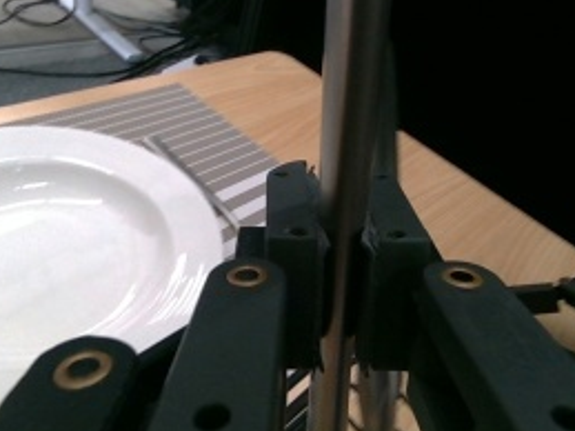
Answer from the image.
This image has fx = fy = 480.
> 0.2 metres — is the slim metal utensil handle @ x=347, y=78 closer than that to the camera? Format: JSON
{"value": true}
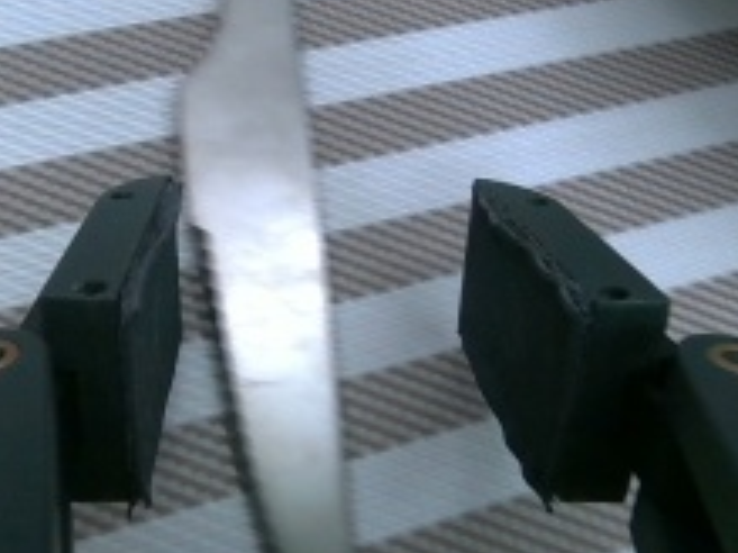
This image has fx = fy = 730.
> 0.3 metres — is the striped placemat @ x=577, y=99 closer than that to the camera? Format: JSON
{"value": true}
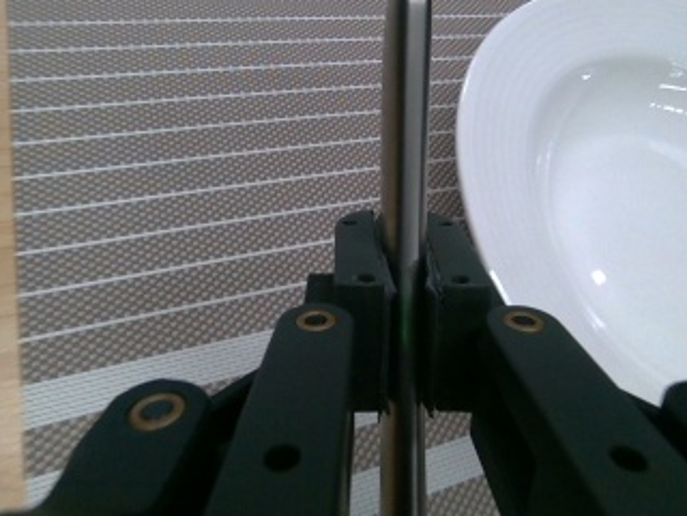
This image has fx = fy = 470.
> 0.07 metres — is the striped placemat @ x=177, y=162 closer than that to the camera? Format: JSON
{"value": false}
